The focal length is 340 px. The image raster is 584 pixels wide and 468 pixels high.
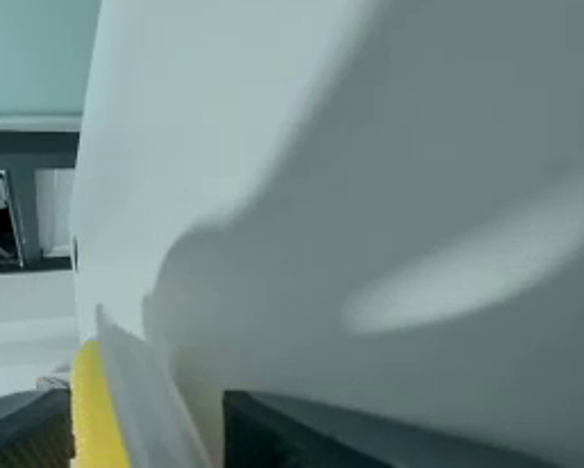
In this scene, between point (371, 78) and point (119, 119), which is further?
point (119, 119)

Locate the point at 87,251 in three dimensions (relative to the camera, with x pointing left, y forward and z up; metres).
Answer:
(0.251, 0.378, -0.023)

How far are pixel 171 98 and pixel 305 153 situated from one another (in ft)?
0.298

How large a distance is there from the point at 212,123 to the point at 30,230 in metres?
1.297

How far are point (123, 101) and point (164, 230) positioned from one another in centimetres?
10.8

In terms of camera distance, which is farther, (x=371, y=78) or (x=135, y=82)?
(x=135, y=82)

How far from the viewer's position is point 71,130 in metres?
0.747

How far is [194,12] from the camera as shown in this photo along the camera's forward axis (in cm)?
12.3

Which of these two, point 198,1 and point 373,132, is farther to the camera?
point 198,1

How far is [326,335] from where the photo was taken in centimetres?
9.3

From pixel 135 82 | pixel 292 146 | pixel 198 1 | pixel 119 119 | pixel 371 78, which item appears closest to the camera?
pixel 371 78

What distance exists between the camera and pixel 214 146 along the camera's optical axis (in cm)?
12.5

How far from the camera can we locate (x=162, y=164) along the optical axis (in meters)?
0.165

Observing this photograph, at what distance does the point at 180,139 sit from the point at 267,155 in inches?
2.42

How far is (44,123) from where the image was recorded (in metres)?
0.688

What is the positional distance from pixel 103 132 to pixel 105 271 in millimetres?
135

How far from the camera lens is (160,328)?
188mm

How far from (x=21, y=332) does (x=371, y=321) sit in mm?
1956

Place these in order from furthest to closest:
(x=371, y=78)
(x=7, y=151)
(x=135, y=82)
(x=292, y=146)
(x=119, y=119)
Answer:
(x=7, y=151) > (x=119, y=119) > (x=135, y=82) > (x=292, y=146) > (x=371, y=78)

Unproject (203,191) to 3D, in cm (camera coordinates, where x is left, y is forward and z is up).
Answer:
(3.5, 13.6, 1.7)

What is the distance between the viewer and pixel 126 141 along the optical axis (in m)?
0.210

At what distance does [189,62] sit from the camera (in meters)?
0.131

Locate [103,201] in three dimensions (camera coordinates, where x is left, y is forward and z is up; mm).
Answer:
(170, 284, 31)
